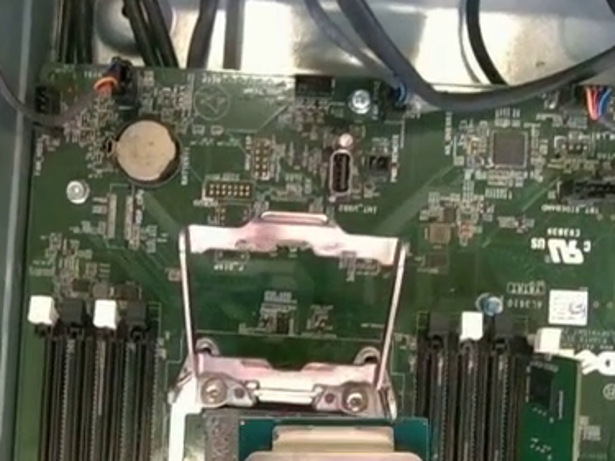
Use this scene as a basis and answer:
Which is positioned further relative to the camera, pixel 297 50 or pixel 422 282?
pixel 297 50

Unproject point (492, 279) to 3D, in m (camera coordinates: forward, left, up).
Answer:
(0.221, -0.063, -0.017)

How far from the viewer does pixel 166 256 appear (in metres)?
0.220

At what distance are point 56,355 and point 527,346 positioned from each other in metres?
0.155

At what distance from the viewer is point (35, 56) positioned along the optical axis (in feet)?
0.732

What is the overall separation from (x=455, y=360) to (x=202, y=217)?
97mm

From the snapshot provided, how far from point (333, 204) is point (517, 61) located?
0.088m

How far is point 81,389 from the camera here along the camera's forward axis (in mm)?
214

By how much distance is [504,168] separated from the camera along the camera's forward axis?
224mm

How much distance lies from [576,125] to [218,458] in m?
0.165

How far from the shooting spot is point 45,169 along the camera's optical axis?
0.222 m

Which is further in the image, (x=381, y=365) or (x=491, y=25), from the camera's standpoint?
(x=491, y=25)

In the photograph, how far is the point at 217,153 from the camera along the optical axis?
0.223 meters

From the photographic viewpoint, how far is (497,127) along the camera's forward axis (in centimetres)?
22.5

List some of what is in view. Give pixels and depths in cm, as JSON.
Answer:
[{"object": "green motherboard", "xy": [271, 156], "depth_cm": 22.4}, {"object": "cpu cover", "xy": [294, 238], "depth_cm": 21.9}]

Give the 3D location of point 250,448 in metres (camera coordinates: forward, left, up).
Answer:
(0.155, 0.014, -0.053)

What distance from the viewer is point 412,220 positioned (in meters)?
0.222
